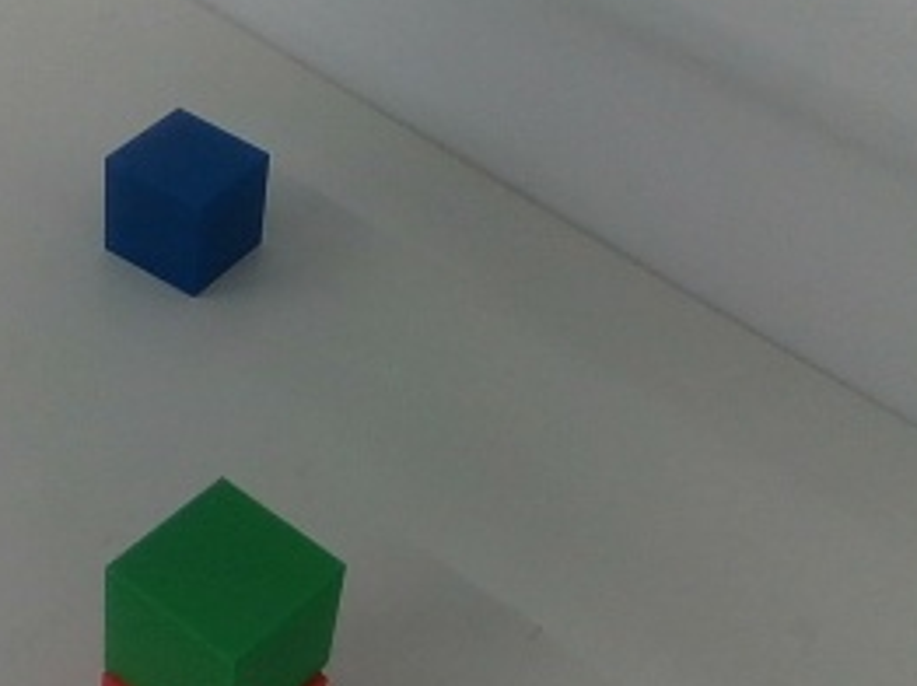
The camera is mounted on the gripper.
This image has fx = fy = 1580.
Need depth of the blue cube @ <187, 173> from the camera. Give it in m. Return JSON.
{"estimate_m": 0.681}

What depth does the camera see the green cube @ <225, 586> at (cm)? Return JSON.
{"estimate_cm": 45.0}

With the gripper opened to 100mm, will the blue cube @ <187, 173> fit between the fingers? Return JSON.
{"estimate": true}

